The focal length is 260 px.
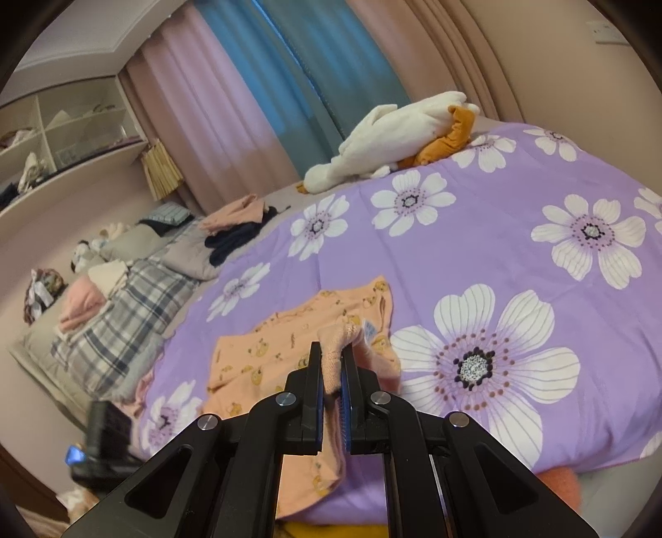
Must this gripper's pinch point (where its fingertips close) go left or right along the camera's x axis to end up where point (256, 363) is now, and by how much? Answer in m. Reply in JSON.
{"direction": "left", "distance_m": 0.126}

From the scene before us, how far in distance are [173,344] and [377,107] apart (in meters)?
0.973

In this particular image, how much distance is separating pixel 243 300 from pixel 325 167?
651 mm

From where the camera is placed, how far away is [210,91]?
120.3 cm

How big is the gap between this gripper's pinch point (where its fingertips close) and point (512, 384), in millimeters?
195

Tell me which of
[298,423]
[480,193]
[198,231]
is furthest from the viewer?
[198,231]

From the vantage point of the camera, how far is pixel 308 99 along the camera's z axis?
3.880 ft

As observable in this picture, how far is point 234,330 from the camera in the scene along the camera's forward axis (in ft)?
1.857

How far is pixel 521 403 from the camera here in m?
0.168

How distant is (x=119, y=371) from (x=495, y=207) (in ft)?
3.895

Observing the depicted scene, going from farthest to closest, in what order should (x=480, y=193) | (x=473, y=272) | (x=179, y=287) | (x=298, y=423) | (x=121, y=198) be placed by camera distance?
1. (x=121, y=198)
2. (x=179, y=287)
3. (x=480, y=193)
4. (x=473, y=272)
5. (x=298, y=423)

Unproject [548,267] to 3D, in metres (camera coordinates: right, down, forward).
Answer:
(0.307, -0.024, 0.263)

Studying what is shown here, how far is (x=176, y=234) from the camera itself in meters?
1.281

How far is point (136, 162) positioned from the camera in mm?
1426

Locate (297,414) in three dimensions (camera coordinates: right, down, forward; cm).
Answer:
(-1.1, 4.3, 7.6)

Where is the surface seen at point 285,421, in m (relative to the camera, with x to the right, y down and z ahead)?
(-0.014, 0.044, 0.072)

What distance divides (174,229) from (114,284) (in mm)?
621

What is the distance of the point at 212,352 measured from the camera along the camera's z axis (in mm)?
528

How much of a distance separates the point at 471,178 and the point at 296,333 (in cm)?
57.5

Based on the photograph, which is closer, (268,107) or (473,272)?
(473,272)

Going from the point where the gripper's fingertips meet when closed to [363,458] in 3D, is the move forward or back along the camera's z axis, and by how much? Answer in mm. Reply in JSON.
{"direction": "forward", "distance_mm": 79}

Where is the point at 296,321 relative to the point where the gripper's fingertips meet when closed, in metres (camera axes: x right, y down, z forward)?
(-0.063, 0.030, 0.326)

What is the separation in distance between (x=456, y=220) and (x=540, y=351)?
0.349 meters

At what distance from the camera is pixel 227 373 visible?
40.8 cm

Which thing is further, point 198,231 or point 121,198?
point 121,198

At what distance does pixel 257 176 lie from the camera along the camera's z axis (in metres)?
1.532
